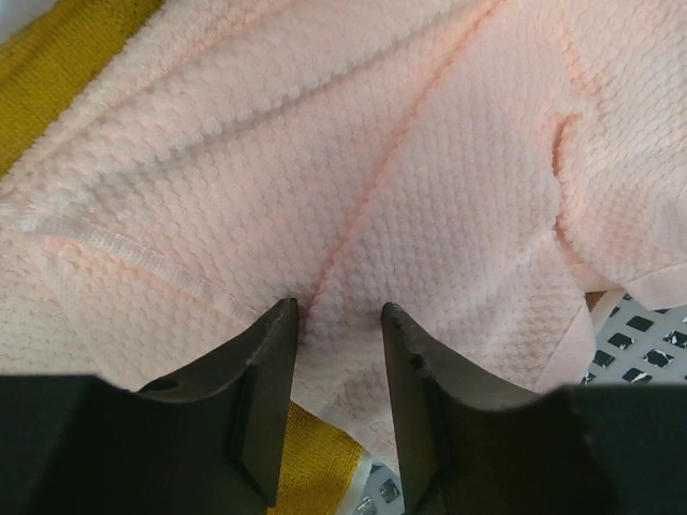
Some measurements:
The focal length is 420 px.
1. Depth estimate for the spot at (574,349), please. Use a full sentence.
The z-distance from the camera to the spot at (574,349) is 0.164 meters.
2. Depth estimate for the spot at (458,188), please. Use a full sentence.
The z-distance from the camera to the spot at (458,188) is 0.146 meters.
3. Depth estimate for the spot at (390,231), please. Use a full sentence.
The z-distance from the camera to the spot at (390,231) is 0.144 meters.
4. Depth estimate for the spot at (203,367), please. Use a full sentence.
The z-distance from the camera to the spot at (203,367) is 0.086 meters.
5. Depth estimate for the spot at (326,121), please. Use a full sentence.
The z-distance from the camera to the spot at (326,121) is 0.138 meters.
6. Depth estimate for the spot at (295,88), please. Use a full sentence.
The z-distance from the camera to the spot at (295,88) is 0.130 meters.
